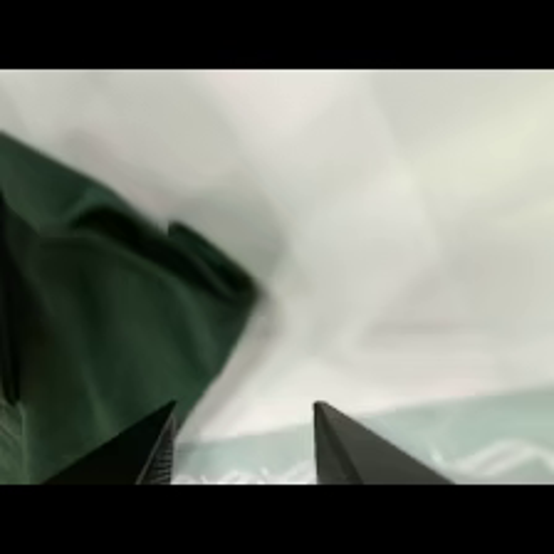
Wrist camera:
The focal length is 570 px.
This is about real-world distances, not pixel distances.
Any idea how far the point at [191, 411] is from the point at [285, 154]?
Roughly 12.2 cm
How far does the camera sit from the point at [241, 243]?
Roughly 19.0 cm
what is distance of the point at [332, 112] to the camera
Roughly 15.4 cm
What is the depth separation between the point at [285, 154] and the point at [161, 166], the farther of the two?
Roughly 2.9 cm
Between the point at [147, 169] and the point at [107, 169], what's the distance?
Roughly 2.0 cm
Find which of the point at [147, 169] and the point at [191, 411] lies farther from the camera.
The point at [191, 411]
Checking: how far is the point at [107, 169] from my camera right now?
Roughly 21.1 cm
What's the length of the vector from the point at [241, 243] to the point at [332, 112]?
Roughly 5.4 cm
